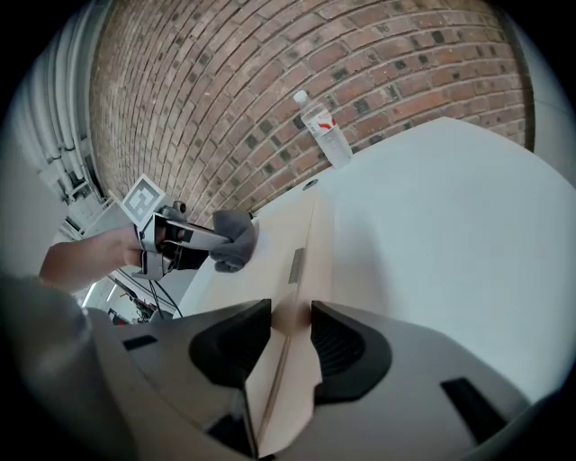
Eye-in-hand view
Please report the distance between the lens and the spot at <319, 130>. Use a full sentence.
The range from the camera to the spot at <319, 130> is 0.285m.
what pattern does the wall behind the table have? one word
Brick
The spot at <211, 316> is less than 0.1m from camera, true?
yes
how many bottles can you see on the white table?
Just one
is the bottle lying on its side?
No, it's upright
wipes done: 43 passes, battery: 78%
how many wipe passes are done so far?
43 passes
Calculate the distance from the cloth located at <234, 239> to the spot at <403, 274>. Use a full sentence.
In the real scene, the cloth located at <234, 239> and the spot at <403, 274> are separated by 0.237m, point to point.
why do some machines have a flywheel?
A flywheel stores rotational energy and smooths out changes in speed.
